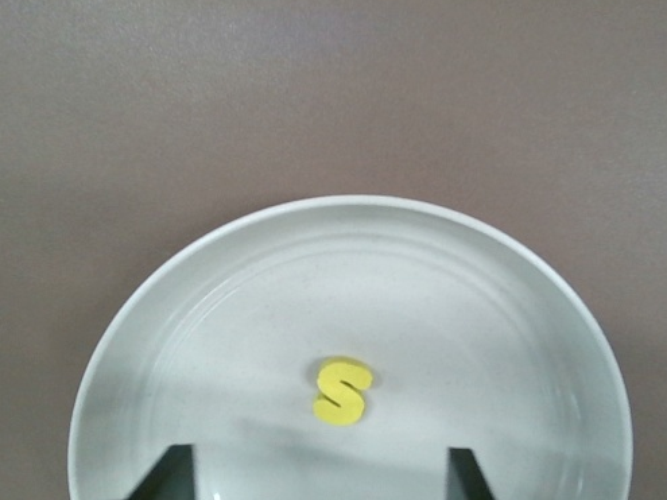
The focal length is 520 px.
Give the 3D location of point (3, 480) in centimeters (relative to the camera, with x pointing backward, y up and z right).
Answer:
(-20.8, -9.2, -13.2)

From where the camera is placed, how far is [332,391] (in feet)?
0.62

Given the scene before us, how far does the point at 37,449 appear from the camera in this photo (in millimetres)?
207

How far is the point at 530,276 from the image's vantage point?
0.566ft

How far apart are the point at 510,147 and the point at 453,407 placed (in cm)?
9.9

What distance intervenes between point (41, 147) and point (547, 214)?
0.609ft

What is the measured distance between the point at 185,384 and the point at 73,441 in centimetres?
4.0

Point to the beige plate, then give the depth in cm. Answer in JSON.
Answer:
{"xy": [194, 342], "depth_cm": 18.9}

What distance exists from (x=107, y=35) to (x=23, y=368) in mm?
127

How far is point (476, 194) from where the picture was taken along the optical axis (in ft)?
0.63

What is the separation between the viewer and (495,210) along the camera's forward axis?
7.53 inches

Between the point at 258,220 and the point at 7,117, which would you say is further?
the point at 7,117

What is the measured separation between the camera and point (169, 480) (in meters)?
0.13

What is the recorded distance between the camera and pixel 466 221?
16.3 cm

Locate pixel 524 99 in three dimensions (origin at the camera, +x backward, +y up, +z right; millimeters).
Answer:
(-186, 54, 69)

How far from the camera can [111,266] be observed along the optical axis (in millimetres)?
197
